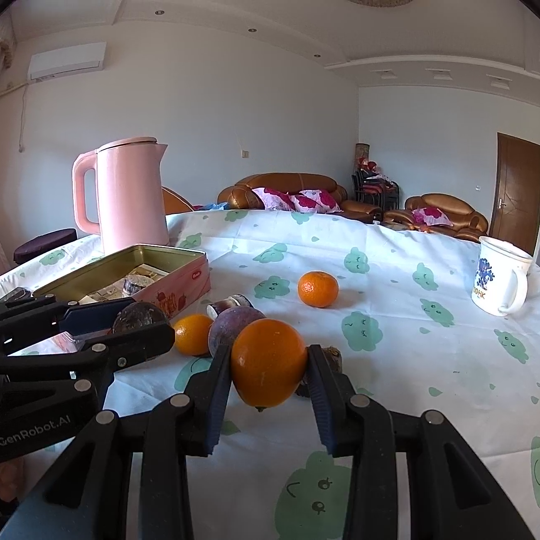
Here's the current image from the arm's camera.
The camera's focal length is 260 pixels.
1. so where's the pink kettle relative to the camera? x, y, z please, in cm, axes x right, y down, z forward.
-24.2, -20.7, 35.5
